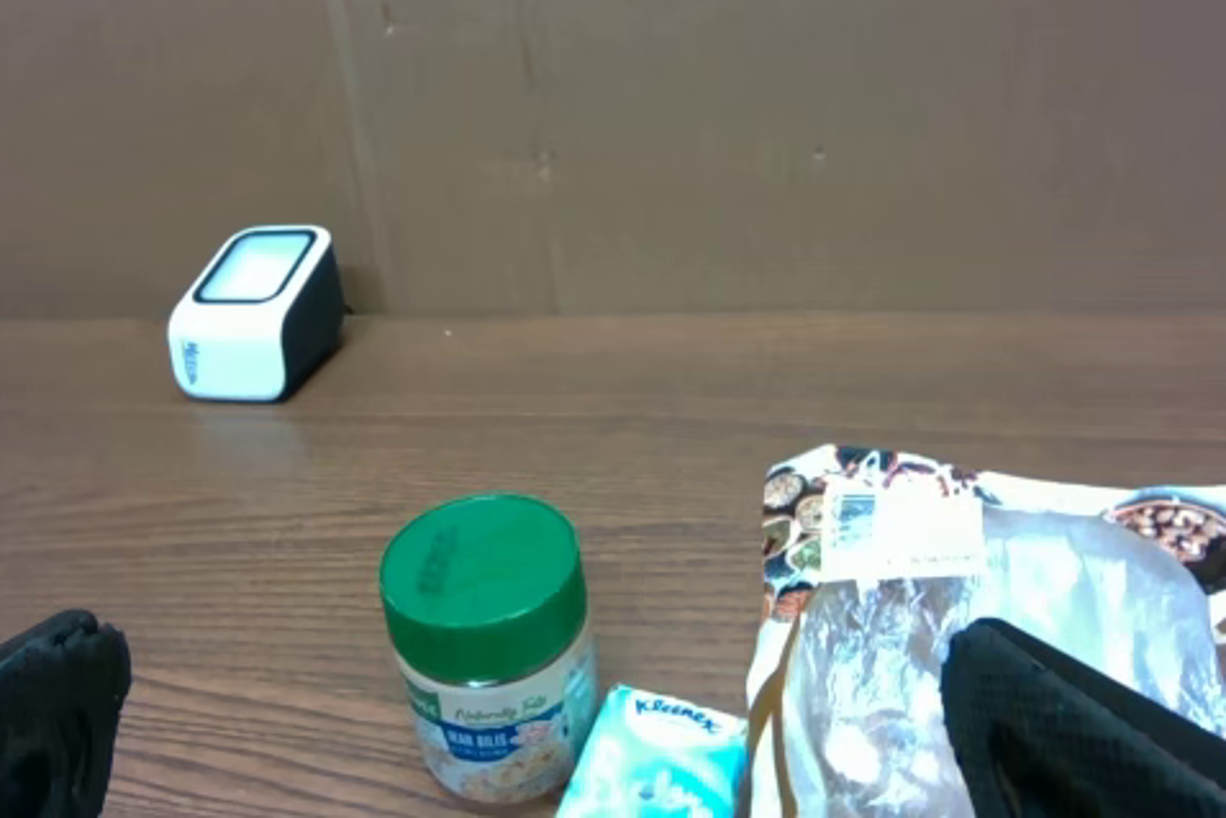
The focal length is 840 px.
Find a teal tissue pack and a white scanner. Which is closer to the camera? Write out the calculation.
Teal tissue pack: pixel (652, 760), depth ~ 25.8 cm
White scanner: pixel (255, 316), depth ~ 55.3 cm
Depths: 25.8 < 55.3
Answer: teal tissue pack
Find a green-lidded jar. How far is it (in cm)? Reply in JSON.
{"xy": [483, 644], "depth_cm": 24.6}
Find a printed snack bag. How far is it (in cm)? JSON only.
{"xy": [870, 519], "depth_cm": 27.3}
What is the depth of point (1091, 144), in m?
0.521
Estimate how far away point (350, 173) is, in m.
0.649
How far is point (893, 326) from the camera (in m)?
0.574
